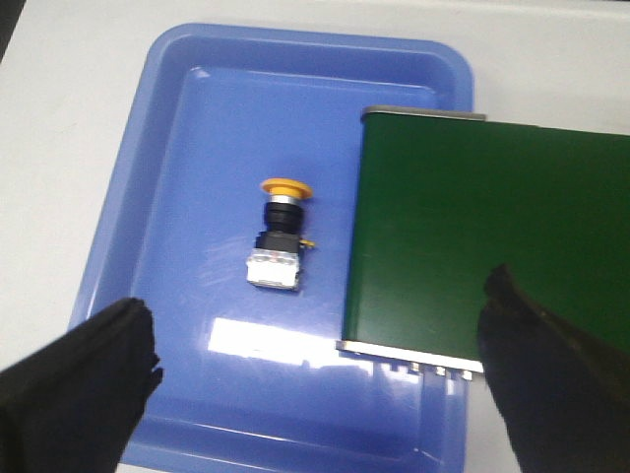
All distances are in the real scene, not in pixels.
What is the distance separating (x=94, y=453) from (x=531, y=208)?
274 millimetres

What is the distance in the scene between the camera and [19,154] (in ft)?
1.334

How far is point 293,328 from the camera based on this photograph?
0.341 m

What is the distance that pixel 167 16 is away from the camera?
44.2cm

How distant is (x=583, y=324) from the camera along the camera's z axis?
269 mm

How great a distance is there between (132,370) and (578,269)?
0.867ft

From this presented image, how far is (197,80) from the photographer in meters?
0.416

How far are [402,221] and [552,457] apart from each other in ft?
0.722

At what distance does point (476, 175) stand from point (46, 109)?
358 millimetres

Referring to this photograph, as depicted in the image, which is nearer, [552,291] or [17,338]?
[552,291]

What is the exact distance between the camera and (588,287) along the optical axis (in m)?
0.275

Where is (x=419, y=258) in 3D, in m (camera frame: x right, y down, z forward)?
(0.062, 0.026, 0.287)

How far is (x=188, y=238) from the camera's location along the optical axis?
37.0 centimetres

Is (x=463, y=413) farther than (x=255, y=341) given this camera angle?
No

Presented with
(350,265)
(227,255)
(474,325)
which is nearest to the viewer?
(474,325)

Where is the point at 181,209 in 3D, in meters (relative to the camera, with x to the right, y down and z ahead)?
(-0.105, -0.004, 0.378)

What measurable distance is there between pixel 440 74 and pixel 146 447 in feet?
1.089

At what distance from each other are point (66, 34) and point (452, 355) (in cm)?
42.8

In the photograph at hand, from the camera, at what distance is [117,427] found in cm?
8.5

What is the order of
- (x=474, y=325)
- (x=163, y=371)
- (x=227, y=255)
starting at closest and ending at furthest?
(x=474, y=325)
(x=163, y=371)
(x=227, y=255)

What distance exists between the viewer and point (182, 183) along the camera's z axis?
0.386m

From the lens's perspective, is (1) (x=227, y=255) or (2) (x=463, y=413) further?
(1) (x=227, y=255)

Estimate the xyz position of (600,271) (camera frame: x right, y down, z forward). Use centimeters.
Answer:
(16.2, 3.2, 27.7)
